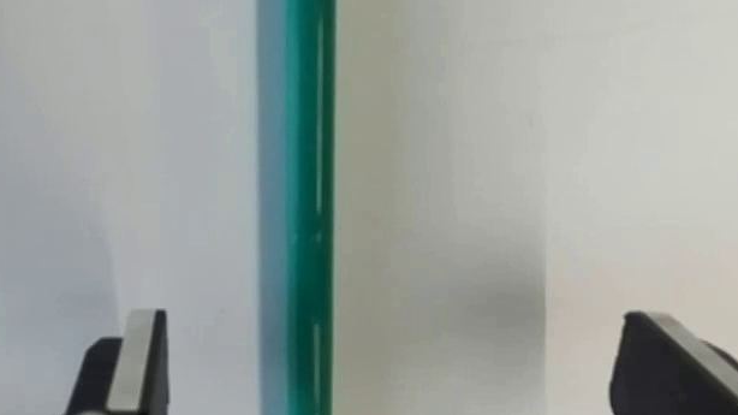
32 cm: is the spot at pixel (53, 233) farther than that from the camera? Yes or no?
=> No.
Measure the spot at pixel (358, 413) to the spot at pixel (631, 5), straight line. Tell me briefly.
=> My estimate is 9.6 cm.
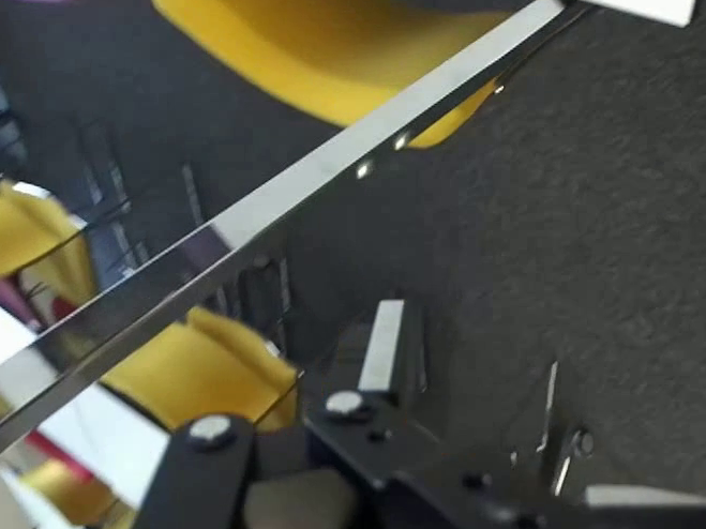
100 cm: is the spot at pixel (460, 319) farther than that from the camera? Yes or no?
=> Yes.
Measure the spot at pixel (196, 153) to the spot at pixel (118, 265), straight line. Tell me briefly.
=> My estimate is 104.0 cm.
